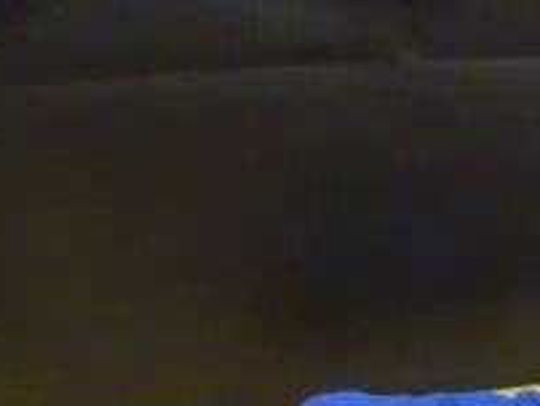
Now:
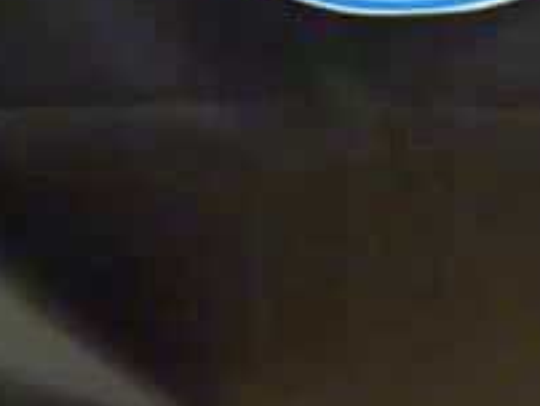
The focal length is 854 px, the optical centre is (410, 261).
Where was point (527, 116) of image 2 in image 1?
[71, 90]
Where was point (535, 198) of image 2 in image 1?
[92, 174]
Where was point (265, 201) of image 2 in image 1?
out of view
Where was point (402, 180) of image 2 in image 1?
out of view
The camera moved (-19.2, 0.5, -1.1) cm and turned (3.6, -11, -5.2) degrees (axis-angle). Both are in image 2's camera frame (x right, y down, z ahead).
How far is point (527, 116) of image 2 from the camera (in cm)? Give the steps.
Match in image 1: (71, 90)
Lens distortion: too large to triangulate
Estimated depth ≈ 58.5 cm
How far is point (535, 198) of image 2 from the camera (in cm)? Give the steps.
Match in image 1: (92, 174)
Lens distortion: too large to triangulate
Estimated depth ≈ 60.2 cm
